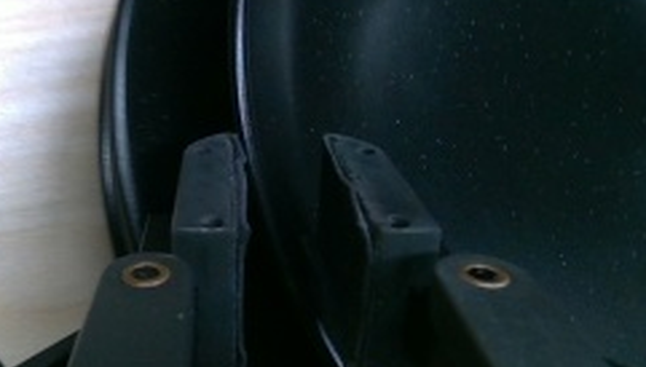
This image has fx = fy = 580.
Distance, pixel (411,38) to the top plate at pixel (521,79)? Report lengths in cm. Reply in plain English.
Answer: 4.4 cm
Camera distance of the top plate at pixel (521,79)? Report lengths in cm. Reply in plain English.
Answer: The depth is 20.7 cm.
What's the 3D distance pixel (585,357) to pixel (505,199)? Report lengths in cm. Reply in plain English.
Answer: Estimated: 12.8 cm.
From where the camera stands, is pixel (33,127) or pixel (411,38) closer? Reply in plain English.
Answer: Pixel (33,127) sits closer.
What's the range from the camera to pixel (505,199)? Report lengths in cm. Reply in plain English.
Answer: 18.8 cm or so.
